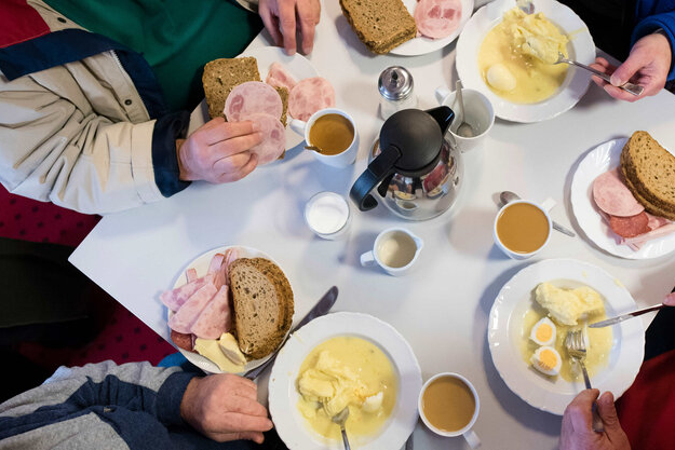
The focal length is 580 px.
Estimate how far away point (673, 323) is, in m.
0.999
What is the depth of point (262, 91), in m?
0.928
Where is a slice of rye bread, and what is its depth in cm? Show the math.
Position in the image: (259, 304)
Opposite edges: (255, 258), (265, 355)
Apparent size = √((265 - 255)² + (355 - 258)²) = 98 px
Real size ≈ 14.4 cm
Distance from the camera = focal length · real size / apparent size = 580 · 14.4 / 98 = 85.2 cm
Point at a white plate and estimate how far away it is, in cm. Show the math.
Position in the image: (514, 338)
Opposite edges: (488, 328), (644, 341)
Apparent size = √((644 - 488)² + (341 - 328)²) = 157 px
Real size ≈ 22.6 cm
Distance from the camera = focal length · real size / apparent size = 580 · 22.6 / 157 = 83.5 cm
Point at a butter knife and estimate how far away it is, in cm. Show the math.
Position in the image: (305, 321)
Opposite edges: (248, 378), (337, 287)
Apparent size = √((337 - 248)² + (378 - 287)²) = 127 px
Real size ≈ 19.3 cm
Distance from the camera = focal length · real size / apparent size = 580 · 19.3 / 127 = 88.1 cm
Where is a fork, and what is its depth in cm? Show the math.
Position in the image: (579, 358)
Opposite edges: (574, 329), (598, 431)
Apparent size = √((598 - 574)² + (431 - 329)²) = 105 px
Real size ≈ 14.8 cm
Distance from the camera = focal length · real size / apparent size = 580 · 14.8 / 105 = 81.8 cm
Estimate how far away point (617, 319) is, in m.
0.829
